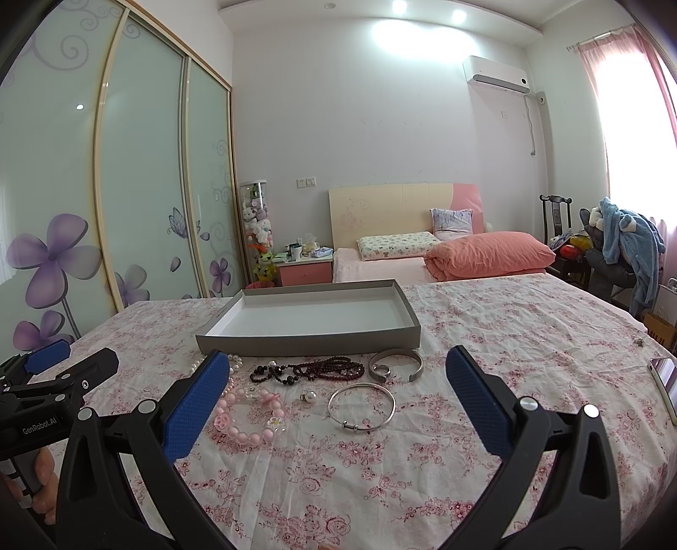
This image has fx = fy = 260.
[request] what's the real distance the silver cuff near (396, 366) to the spot at pixel (337, 492)
Answer in cm.
[reply] 18.3 cm
[request] Say whether the single pearl near (310, 397) sits closer to the lens than the silver cuff near (396, 366) does. Answer yes or no.
[reply] yes
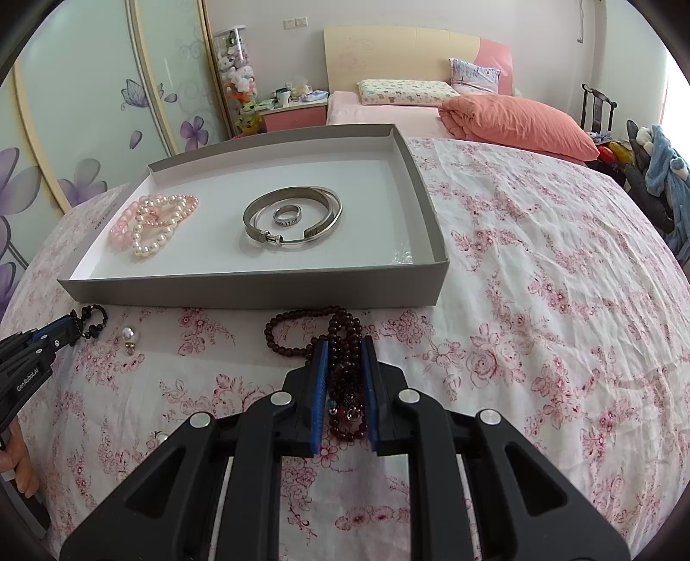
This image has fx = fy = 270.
[request] what's the real distance the spot at pixel (469, 101) to the spot at pixel (333, 201)
Answer in cm.
[reply] 109.5 cm
[request] Say whether the spot at pixel (131, 358) sits closer to the lens than the spot at pixel (333, 201) does. Answer yes or no.
[reply] yes
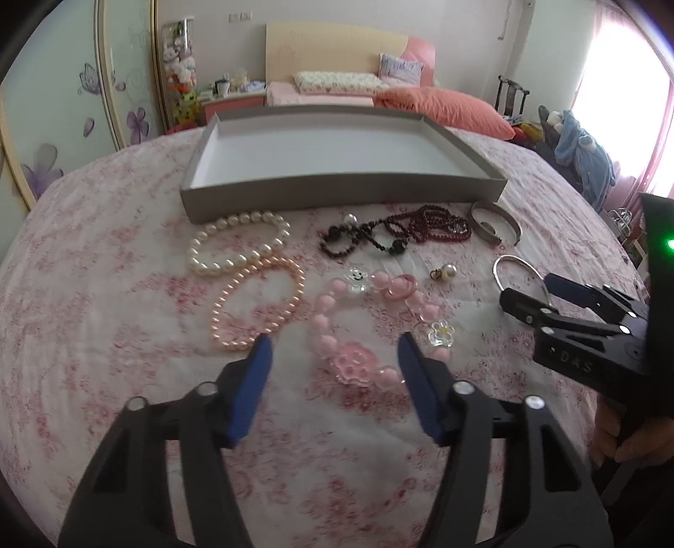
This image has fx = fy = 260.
[request] what's the real distance the spot at pixel (209, 198) to the empty grey tray near (337, 198)
Answer in cm.
[reply] 10.5 cm
[request] Say whether the spot at pixel (423, 375) sits closer to the lens than the empty grey tray near (337, 198) does. Answer yes or no.
[reply] yes
